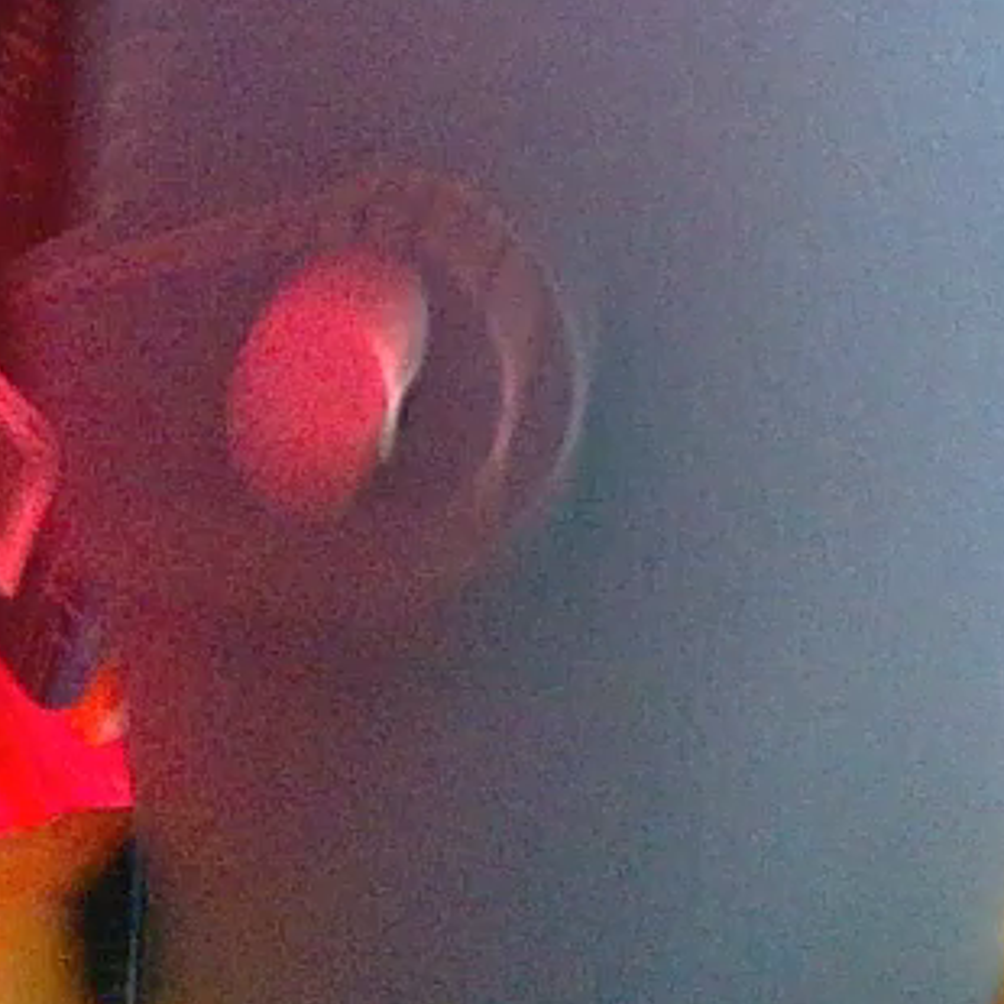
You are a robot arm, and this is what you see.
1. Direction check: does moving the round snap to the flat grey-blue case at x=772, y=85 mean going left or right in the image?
right
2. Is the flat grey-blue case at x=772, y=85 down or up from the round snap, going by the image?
up
